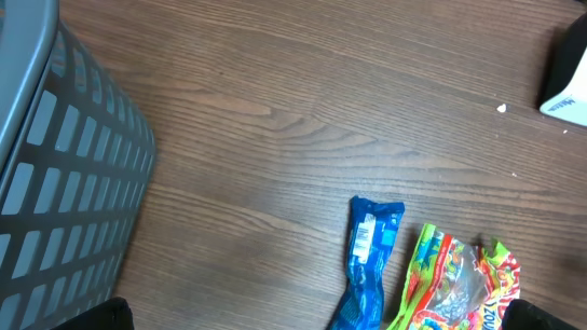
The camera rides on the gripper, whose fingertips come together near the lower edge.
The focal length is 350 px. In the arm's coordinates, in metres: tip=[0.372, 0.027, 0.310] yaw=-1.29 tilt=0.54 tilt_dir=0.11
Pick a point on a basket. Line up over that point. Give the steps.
Basket: at (59, 139)
Going straight down, the gripper lands at: (283, 242)
Gap right in the image ≈ -0.133 m
Gap up in the image ≈ 0.072 m
Image right, in the arm's axes = (cos(yaw), sin(yaw)) = (cos(-1.29), sin(-1.29)) = (0.277, -0.961)
Image up, in the arm's axes = (-sin(yaw), cos(yaw)) = (0.961, 0.277)
Move = gap right · image right + gap up · image up = -0.133 · (0.277, -0.961) + 0.072 · (0.961, 0.277) = (0.032, 0.148) m
Target = tip + move = (0.372, 0.027) + (0.032, 0.148) = (0.404, 0.175) m
Distance to move = √(0.032² + 0.148²) = 0.151 m
Lined up already (within 0.02 m)? 0.151 ≥ 0.02, so no
